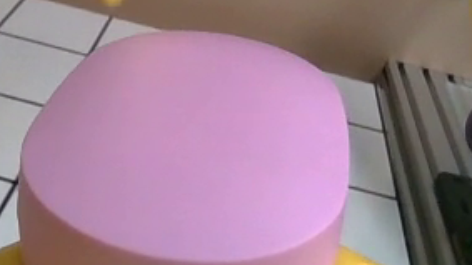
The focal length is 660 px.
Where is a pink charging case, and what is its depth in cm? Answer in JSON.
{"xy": [182, 195], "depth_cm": 6.9}
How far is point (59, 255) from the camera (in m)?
0.07
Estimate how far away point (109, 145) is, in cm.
7.5
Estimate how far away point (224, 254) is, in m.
0.06
